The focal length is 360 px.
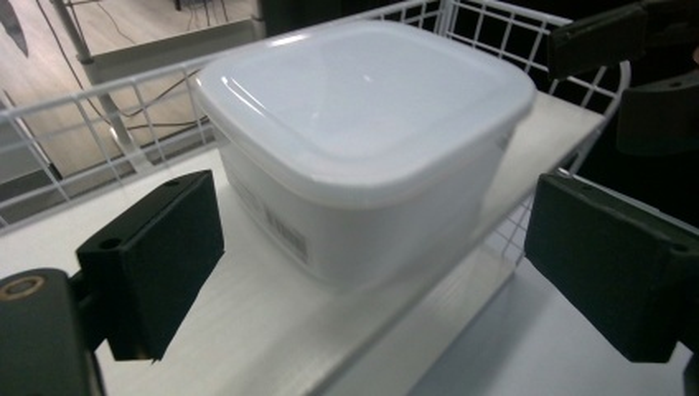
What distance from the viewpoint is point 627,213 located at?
0.072m

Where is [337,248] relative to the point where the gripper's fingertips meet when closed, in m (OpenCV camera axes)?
(-0.014, 0.016, 0.020)

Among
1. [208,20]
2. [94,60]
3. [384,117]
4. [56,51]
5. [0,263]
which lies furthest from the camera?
[208,20]

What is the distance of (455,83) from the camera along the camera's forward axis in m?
0.152

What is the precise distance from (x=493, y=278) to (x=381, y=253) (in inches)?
11.19

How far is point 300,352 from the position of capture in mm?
130

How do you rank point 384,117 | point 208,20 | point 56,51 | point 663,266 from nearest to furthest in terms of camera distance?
point 663,266
point 384,117
point 56,51
point 208,20

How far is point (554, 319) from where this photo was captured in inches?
14.33

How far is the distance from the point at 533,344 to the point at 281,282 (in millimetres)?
303

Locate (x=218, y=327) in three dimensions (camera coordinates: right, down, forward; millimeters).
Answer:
(-50, 49, 136)

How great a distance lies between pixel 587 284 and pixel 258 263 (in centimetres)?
12.3

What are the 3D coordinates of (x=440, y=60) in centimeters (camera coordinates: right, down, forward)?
(4.3, -6.5, 16.9)

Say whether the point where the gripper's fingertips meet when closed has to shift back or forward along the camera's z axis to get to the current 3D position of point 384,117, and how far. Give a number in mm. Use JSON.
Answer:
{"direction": "forward", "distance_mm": 19}

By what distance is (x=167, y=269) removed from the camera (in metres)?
0.075

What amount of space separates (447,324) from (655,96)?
0.906 ft

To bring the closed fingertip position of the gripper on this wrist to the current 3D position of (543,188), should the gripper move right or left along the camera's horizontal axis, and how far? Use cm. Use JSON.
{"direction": "right", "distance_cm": 4.1}

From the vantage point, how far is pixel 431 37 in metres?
0.189

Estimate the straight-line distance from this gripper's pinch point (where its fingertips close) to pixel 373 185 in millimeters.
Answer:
8

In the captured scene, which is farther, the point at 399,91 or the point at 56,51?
the point at 56,51

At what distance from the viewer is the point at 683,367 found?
33.5 centimetres

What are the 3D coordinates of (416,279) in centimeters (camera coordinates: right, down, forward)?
(2.9, 3.5, 15.4)

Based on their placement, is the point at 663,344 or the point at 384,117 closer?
the point at 663,344

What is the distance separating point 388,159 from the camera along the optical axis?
0.372ft

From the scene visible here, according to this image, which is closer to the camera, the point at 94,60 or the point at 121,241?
the point at 121,241

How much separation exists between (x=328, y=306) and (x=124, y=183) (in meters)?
0.139

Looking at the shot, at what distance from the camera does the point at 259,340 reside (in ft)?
0.437

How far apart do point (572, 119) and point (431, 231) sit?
0.171m
